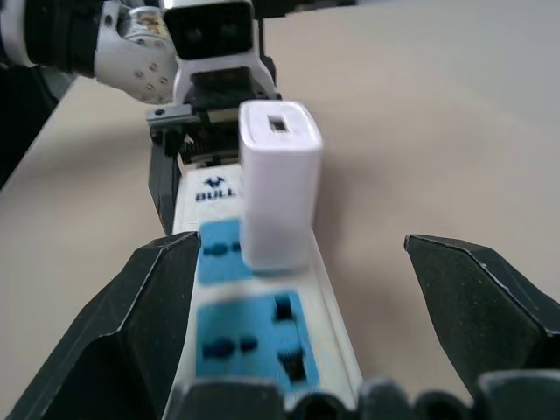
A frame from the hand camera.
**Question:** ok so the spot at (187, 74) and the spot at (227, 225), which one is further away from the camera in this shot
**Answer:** spot at (187, 74)

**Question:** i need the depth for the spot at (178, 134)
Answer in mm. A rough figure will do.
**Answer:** 201

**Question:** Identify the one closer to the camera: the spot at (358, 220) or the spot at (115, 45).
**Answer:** spot at (358, 220)

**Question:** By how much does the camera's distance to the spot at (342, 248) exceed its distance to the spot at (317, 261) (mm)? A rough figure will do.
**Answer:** 49

